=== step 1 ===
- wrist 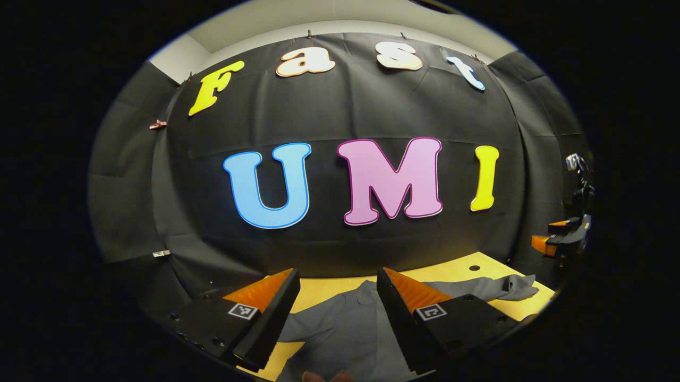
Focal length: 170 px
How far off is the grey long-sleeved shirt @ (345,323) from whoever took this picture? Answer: 363 mm
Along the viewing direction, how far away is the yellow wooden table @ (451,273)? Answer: 532 mm
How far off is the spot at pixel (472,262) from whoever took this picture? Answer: 547 mm
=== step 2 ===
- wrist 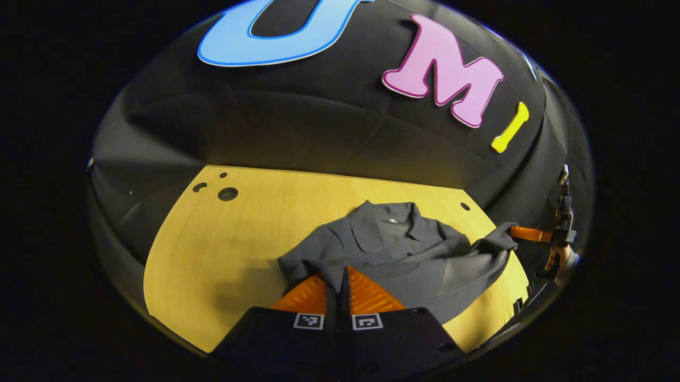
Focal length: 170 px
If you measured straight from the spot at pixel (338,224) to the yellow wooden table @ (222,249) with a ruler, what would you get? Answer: 247 mm
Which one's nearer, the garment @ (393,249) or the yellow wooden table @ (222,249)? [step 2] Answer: the yellow wooden table
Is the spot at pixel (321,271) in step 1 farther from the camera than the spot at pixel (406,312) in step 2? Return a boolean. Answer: true
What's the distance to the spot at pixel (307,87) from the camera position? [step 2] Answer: 262 mm
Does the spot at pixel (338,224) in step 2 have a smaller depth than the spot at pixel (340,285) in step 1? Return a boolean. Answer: true
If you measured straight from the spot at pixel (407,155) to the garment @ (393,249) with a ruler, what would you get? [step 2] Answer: 304 mm
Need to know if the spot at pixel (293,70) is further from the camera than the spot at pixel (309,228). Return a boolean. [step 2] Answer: false
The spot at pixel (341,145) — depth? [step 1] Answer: 520 mm
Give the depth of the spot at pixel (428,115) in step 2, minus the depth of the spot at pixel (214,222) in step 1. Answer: -237 mm
